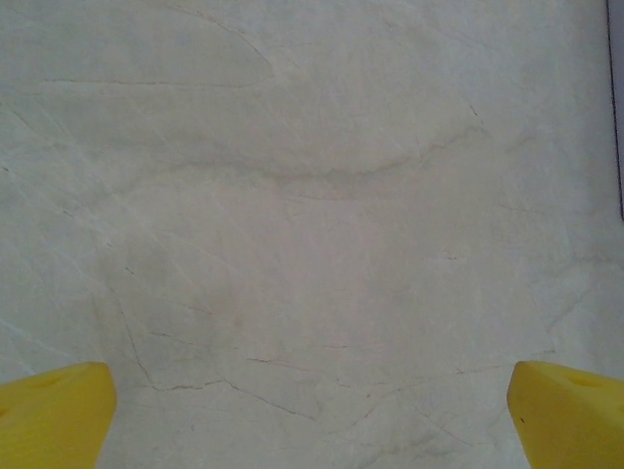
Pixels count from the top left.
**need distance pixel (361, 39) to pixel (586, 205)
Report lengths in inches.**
9.7 inches

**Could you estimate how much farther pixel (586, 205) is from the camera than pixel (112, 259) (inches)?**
6.0 inches

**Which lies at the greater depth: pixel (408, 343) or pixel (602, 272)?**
pixel (602, 272)

